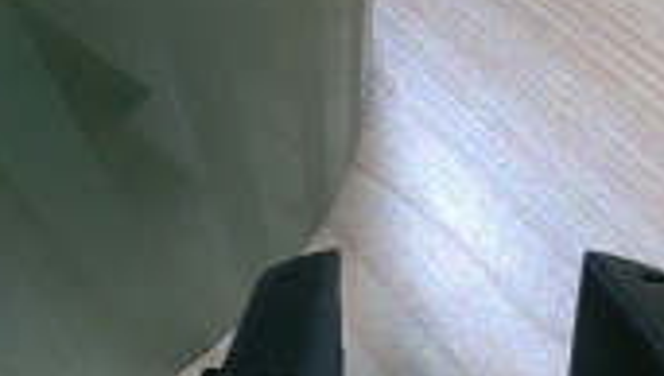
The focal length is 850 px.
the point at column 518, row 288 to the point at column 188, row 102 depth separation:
0.04 m.
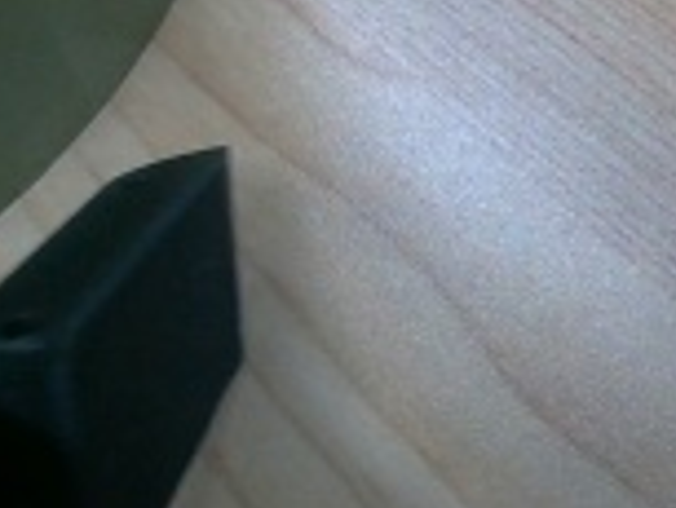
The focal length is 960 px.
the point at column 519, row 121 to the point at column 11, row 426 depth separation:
0.05 m.
